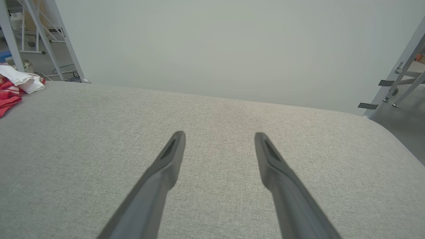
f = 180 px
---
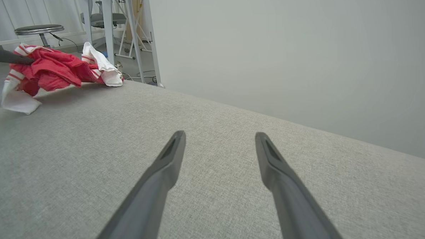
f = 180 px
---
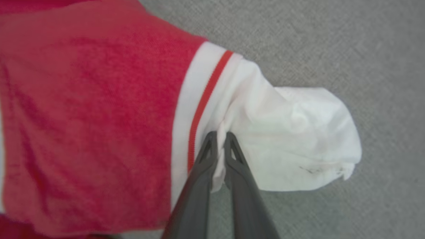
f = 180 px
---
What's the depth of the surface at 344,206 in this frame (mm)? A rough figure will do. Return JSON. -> {"answer_mm": 100}
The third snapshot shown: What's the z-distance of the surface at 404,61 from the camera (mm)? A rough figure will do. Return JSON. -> {"answer_mm": 97}
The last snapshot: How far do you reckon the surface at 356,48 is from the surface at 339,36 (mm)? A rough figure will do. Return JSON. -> {"answer_mm": 12}
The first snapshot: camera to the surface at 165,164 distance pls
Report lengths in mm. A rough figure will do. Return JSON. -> {"answer_mm": 83}
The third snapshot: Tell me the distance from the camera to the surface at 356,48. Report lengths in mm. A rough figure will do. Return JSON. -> {"answer_mm": 94}
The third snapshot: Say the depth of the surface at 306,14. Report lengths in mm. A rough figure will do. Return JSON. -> {"answer_mm": 94}
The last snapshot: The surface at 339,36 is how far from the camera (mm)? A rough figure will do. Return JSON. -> {"answer_mm": 93}
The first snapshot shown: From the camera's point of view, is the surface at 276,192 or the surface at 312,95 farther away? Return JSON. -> {"answer": "surface at 312,95"}
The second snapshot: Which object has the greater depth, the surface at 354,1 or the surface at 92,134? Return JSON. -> {"answer": "surface at 354,1"}
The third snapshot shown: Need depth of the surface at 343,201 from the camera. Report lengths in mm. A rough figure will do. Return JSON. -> {"answer_mm": 100}
